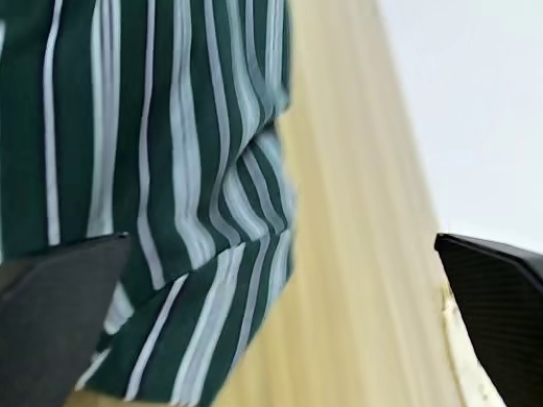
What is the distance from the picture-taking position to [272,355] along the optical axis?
20.5cm

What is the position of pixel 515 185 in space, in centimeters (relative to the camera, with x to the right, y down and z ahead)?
(47.4, -3.5, 64.5)

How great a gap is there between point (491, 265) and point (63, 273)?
0.094 metres

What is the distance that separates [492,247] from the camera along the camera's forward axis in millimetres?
76

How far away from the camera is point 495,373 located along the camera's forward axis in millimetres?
73

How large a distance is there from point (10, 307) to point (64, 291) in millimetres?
13

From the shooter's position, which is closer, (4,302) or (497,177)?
(4,302)

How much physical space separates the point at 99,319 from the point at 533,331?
0.095 m

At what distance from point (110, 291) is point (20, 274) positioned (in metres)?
0.028

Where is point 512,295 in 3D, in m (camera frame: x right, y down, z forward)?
(0.050, 0.019, 0.067)

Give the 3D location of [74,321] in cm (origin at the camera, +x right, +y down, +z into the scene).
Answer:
(-4.4, 2.6, 6.8)

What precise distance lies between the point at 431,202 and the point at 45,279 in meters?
0.764

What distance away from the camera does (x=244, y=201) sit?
0.219 meters

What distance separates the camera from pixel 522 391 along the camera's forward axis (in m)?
0.065

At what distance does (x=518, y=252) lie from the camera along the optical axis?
0.071m

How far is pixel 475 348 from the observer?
0.081 metres

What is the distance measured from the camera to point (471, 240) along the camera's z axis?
86 mm

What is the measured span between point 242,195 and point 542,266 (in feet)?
0.566

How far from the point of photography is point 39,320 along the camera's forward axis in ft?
0.190
